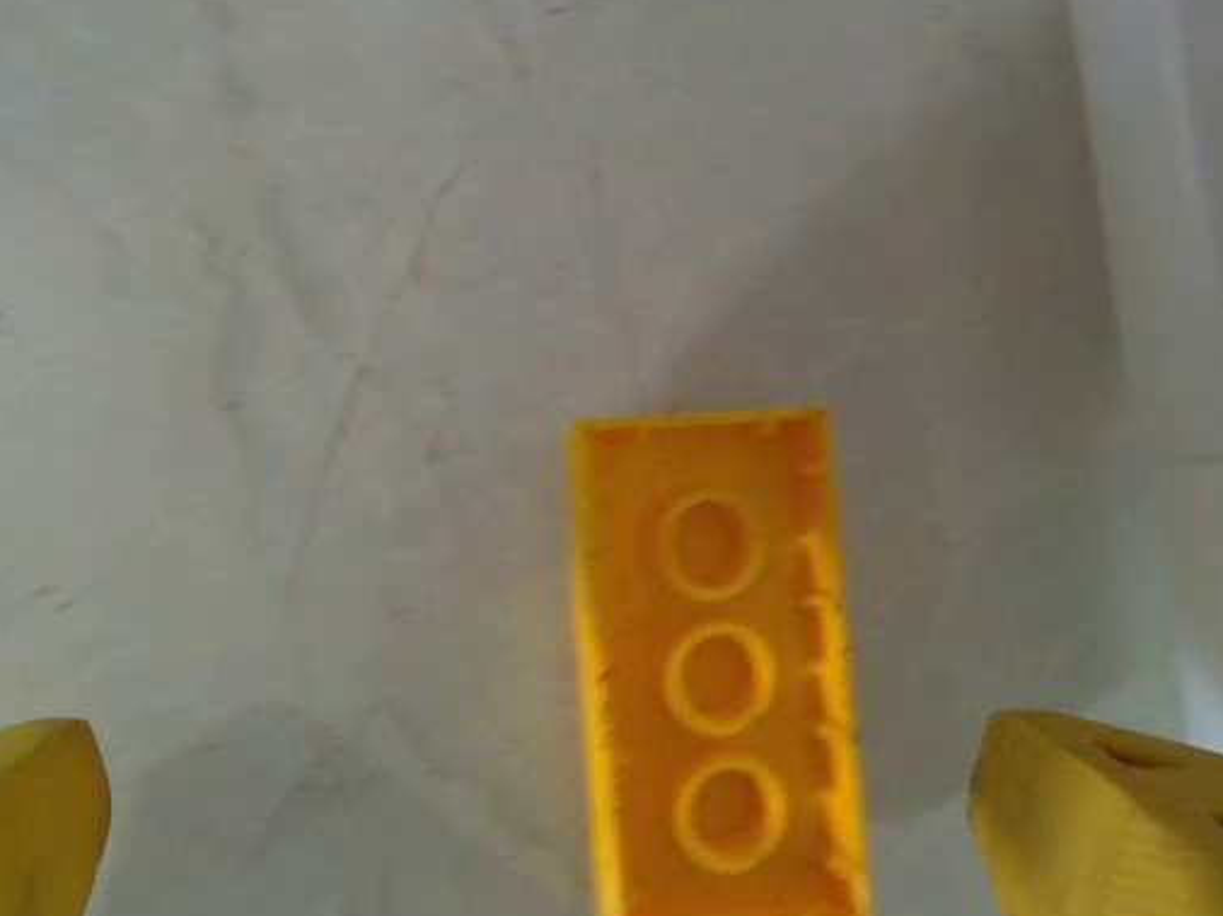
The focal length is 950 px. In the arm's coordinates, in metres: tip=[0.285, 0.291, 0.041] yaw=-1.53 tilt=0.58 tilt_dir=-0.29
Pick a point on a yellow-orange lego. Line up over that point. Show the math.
Yellow-orange lego: pixel (716, 677)
Where the gripper would land: (492, 710)
Gap right in the image ≈ 0.024 m
Gap up in the image ≈ 0.005 m
Image right, in the arm's axes = (cos(yaw), sin(yaw)) = (cos(-1.53), sin(-1.53)) = (0.041, -0.999)
Image up, in the arm's axes = (-sin(yaw), cos(yaw)) = (0.999, 0.041)
Move = gap right · image right + gap up · image up = 0.024 · (0.041, -0.999) + 0.005 · (0.999, 0.041) = (0.006, -0.024) m
New position = tip + move = (0.285, 0.291) + (0.006, -0.024) = (0.291, 0.267) m
Length of the move = √(0.006² + (-0.024)²) = 0.025 m
Lined up before the move (within 0.02 m)? 0.025 ≥ 0.02, so no
